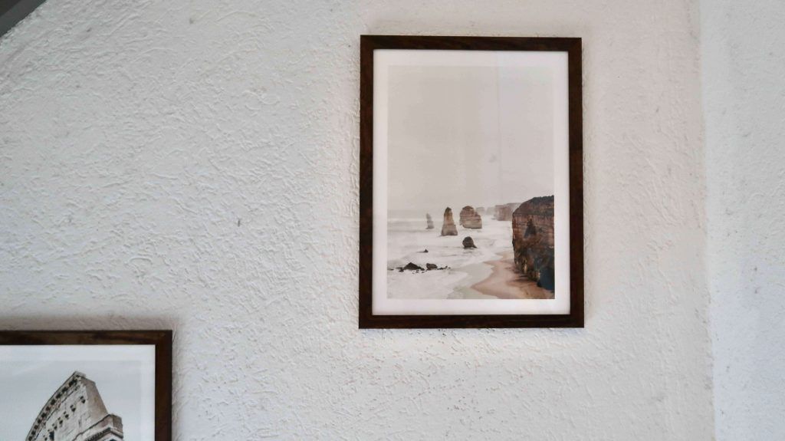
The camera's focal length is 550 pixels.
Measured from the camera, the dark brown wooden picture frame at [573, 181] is 80 cm away.
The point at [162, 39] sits 80 cm from the camera.
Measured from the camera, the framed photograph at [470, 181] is 80 cm away.
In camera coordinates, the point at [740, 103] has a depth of 75 cm.
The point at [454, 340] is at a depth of 80 cm.
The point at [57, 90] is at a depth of 79 cm.
